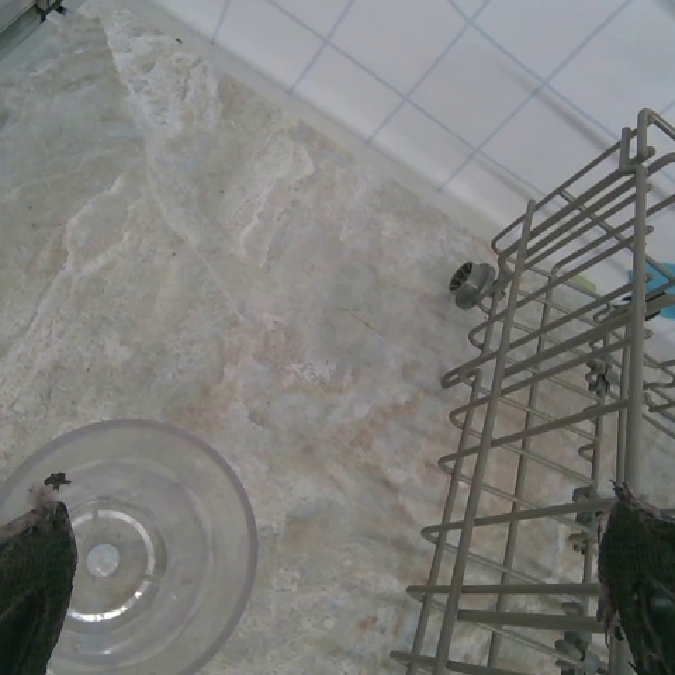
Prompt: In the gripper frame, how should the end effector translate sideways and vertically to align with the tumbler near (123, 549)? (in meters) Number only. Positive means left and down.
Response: 0.097, 0.126

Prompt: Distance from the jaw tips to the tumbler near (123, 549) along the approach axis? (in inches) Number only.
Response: 4.2

